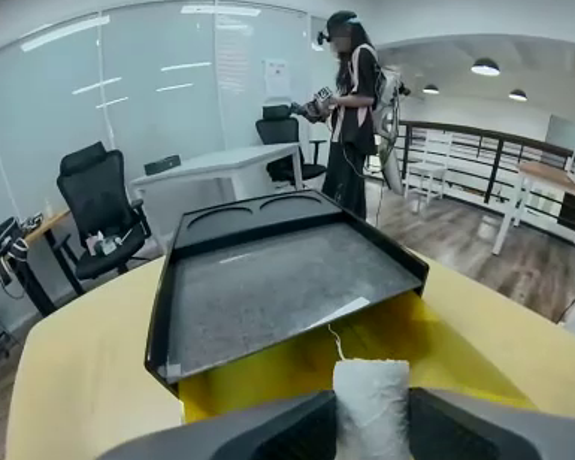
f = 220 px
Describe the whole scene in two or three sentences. In an office-like room, a black tray-like box with a yellow lower part sits on a pale yellow table, and a gripper in the foreground holds a white cylindrical object. Behind the table are black office chairs, a white desk and a frosted glass wall. A person wearing a cap, dark clothes and a backpack stands holding a device, with a railing and hanging lamps to the right.
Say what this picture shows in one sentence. A gripper holds a white, roll-like object in front of an open black and yellow box on a table, with a person standing in the office behind.
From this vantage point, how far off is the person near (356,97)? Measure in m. 1.15 m
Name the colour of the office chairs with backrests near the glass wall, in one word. Black
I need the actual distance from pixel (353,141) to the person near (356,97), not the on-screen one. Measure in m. 0.24 m
